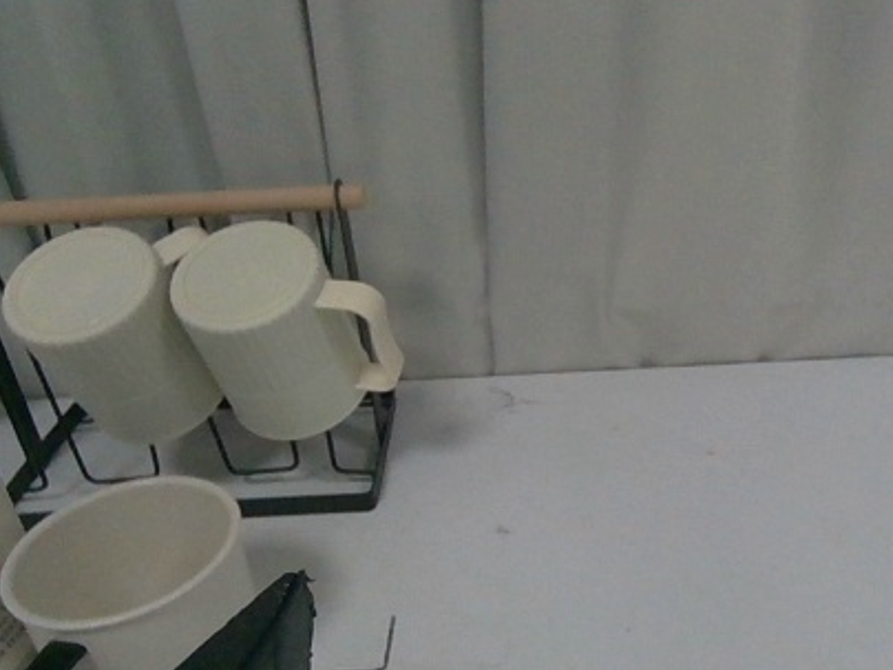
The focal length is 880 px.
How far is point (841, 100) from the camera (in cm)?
53.2
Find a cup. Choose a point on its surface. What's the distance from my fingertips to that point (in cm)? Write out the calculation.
Where the fingertips would meet: at (634, 577), depth ≈ 10.0 cm
Cup: at (270, 323), depth ≈ 42.0 cm
Forward = object depth − fingertip depth = 42.0 − 10.0 = 32.0 cm
Right of the fingertips ≈ -14.8 cm
Down from the fingertips ≈ -4.9 cm
Straight-line distance = √(forward² + right² + down²) = √(32.0² + (-14.8)² + (-4.9)²) = 35.6 cm
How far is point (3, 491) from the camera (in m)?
0.366
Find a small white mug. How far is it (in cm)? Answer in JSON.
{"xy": [133, 573], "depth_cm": 41.8}
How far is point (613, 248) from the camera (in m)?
0.586
